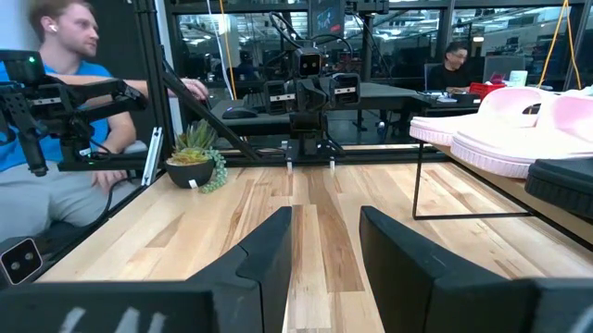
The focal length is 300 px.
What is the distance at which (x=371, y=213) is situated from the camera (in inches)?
3.92

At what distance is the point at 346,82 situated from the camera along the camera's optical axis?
60.2cm

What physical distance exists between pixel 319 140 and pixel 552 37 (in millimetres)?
3979

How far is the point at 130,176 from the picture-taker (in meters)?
0.76

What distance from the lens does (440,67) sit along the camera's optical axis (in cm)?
312.1

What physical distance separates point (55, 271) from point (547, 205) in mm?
538

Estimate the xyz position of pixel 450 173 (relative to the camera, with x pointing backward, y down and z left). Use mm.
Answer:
(-694, 14, -342)

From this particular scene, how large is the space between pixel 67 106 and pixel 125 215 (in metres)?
0.38

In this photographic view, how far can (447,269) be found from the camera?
0.06 metres

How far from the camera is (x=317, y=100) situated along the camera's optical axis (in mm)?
573

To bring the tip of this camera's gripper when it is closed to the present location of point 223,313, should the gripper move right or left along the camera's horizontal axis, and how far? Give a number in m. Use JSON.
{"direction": "left", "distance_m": 0.020}

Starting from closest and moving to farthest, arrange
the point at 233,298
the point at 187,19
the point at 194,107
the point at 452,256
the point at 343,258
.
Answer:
the point at 233,298 < the point at 452,256 < the point at 343,258 < the point at 194,107 < the point at 187,19

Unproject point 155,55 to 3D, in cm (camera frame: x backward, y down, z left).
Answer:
(-67.5, -25.5, 33.4)

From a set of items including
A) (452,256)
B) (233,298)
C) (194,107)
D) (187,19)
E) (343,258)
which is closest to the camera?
(233,298)

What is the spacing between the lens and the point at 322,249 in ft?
1.40

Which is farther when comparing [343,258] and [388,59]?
[388,59]

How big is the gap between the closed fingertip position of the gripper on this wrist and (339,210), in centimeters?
43.3

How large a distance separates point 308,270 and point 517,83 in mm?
2731

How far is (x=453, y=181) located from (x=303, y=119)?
0.37 m

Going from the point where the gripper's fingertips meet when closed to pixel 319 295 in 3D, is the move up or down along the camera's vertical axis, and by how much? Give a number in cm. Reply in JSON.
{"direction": "down", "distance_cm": 12.7}

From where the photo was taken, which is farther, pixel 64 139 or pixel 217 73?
pixel 217 73

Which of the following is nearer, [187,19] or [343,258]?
[343,258]

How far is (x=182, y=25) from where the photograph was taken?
3253mm

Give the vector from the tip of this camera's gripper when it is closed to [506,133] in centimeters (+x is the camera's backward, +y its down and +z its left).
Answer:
(-20.7, -5.4, -20.5)

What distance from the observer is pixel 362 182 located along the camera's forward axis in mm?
653

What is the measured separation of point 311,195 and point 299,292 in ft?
0.88

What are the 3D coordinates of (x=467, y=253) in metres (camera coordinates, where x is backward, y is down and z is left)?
(-0.408, 0.118, -0.225)
